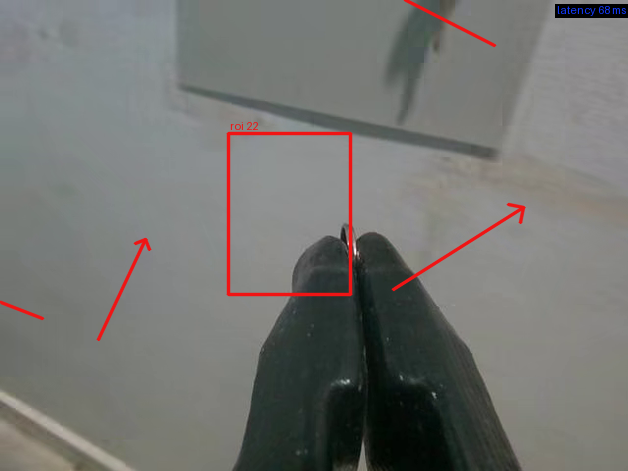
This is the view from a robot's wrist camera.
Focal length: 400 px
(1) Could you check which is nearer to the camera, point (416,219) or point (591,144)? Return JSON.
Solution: {"answer": "point (591,144)"}
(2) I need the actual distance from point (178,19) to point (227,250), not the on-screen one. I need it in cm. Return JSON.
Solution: {"answer_cm": 22.2}
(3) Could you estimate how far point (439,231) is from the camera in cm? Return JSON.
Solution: {"answer_cm": 32.8}
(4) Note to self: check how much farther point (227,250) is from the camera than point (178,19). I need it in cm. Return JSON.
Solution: {"answer_cm": 7.0}
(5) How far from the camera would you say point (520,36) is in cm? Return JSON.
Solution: {"answer_cm": 26.0}
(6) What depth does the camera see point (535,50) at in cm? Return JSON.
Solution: {"answer_cm": 26.0}
